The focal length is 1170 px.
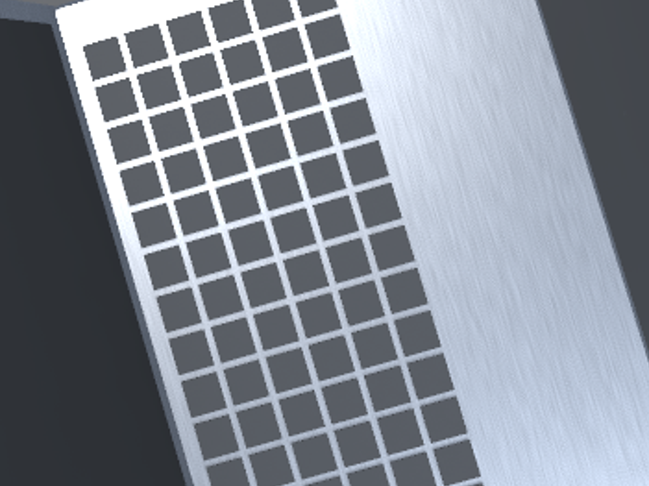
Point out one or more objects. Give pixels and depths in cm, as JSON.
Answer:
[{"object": "laptop", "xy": [241, 279], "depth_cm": 50.8}]

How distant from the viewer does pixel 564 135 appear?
1.703ft

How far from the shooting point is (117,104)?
1.639ft

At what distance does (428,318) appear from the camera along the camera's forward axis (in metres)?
0.515

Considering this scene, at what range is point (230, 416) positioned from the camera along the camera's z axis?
51.0cm

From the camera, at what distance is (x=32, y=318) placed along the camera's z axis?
0.409 metres

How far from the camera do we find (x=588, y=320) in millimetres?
523

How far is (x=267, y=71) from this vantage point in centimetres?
50.6
